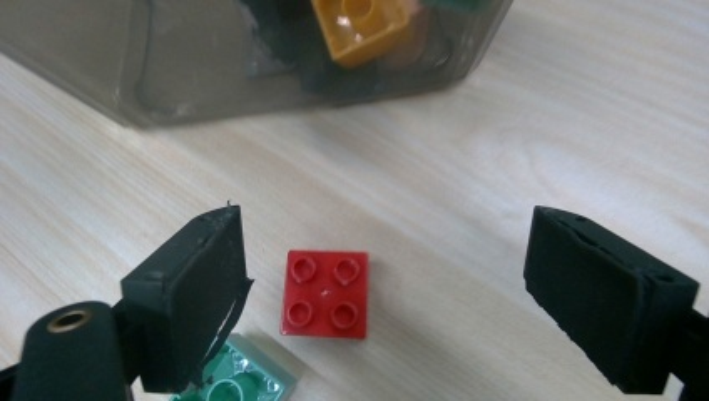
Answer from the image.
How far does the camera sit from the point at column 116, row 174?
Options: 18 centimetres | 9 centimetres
18 centimetres
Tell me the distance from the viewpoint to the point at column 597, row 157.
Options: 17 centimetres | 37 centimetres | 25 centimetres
17 centimetres
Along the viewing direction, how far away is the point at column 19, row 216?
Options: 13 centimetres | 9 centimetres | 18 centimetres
18 centimetres
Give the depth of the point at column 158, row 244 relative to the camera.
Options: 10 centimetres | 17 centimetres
17 centimetres
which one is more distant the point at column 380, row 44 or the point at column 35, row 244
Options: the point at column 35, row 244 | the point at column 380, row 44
the point at column 35, row 244
